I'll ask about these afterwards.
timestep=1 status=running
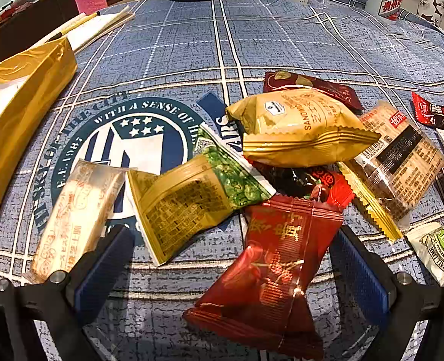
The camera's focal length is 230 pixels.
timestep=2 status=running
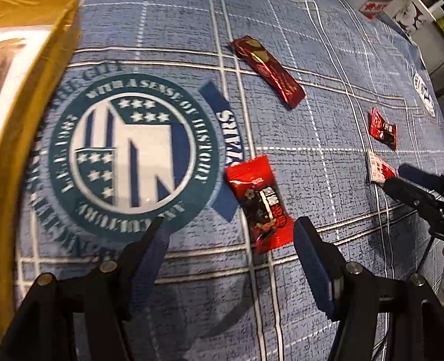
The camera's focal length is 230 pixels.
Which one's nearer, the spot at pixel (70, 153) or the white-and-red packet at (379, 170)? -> the spot at pixel (70, 153)
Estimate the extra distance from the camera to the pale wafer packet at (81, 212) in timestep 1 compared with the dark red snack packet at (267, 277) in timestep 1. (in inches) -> around 1.2 inches
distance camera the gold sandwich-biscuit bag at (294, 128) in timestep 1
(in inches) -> around 3.7 inches
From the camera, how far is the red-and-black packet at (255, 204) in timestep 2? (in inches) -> around 5.9 inches
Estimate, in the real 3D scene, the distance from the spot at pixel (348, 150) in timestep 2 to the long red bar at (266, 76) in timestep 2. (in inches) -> around 4.3 inches
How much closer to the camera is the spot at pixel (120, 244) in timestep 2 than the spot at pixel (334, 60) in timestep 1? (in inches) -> 3.0 inches
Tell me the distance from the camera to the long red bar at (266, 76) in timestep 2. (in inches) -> around 7.3 inches
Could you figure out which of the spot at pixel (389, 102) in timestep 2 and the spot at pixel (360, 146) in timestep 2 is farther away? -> the spot at pixel (389, 102) in timestep 2
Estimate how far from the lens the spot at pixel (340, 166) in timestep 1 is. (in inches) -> around 4.7 inches
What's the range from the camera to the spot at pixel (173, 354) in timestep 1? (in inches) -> around 3.3 inches
